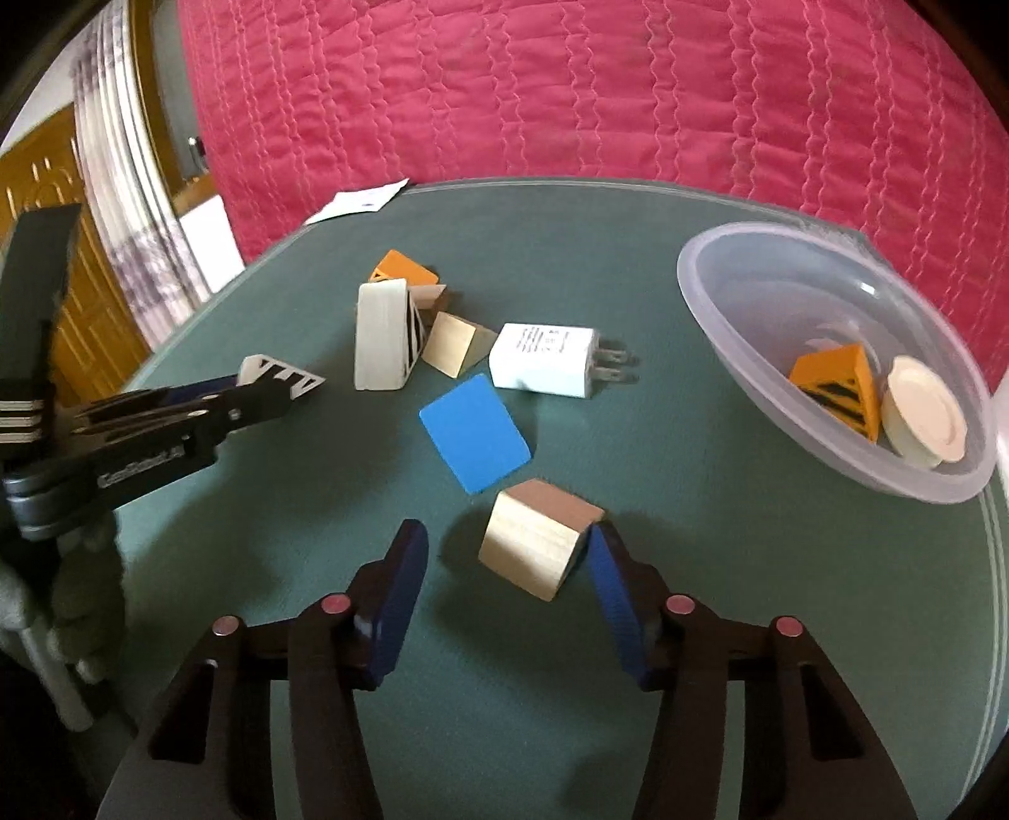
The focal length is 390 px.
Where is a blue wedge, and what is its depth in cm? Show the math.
Pixel: (473, 433)
Edge pixels: (448, 392), (502, 478)
Apparent size = √((502 − 448)² + (478 − 392)²) = 102 px
Physical size ≈ 3.8 cm
Depth = focal length × physical size / apparent size = 390 × 3.8 / 102 = 14.5 cm
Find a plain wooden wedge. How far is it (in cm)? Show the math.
Pixel: (536, 546)
Edge pixels: (493, 506), (576, 558)
Apparent size = √((576 − 493)² + (558 − 506)²) = 98 px
Physical size ≈ 3.1 cm
Depth = focal length × physical size / apparent size = 390 × 3.1 / 98 = 12.3 cm
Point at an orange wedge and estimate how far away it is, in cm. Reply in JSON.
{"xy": [839, 392], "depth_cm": 12.5}
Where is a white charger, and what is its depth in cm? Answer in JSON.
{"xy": [546, 360], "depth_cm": 15.9}
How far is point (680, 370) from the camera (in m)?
0.17
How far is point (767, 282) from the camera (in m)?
0.21
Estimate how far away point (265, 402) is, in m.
0.15
